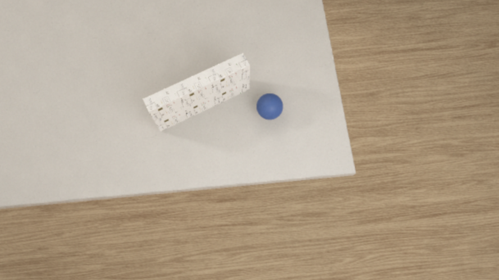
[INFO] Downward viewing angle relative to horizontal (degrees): 73
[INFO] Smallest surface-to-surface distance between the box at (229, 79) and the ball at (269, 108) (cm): 4.6
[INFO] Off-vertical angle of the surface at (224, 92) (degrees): 0
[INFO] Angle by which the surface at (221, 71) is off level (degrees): 1
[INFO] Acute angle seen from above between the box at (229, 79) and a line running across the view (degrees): 27
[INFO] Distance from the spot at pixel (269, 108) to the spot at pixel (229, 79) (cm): 12.2
